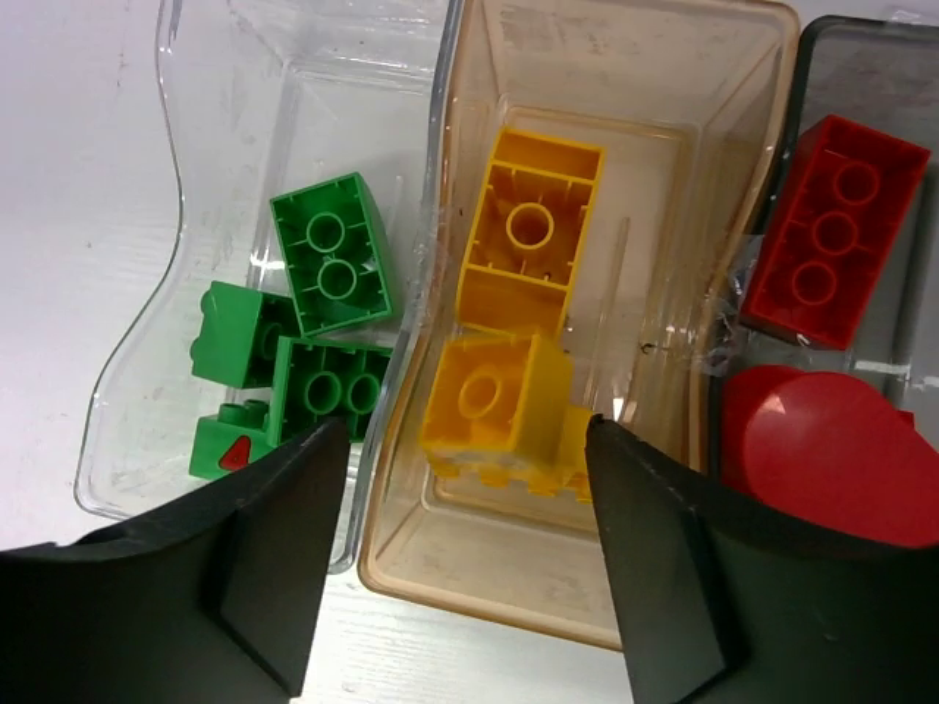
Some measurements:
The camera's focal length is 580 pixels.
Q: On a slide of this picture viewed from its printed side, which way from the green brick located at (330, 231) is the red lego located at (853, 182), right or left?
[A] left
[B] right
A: B
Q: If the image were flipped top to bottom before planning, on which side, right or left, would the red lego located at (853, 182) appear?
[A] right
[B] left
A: A
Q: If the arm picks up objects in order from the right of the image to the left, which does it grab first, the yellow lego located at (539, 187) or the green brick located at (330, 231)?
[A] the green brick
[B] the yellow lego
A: B
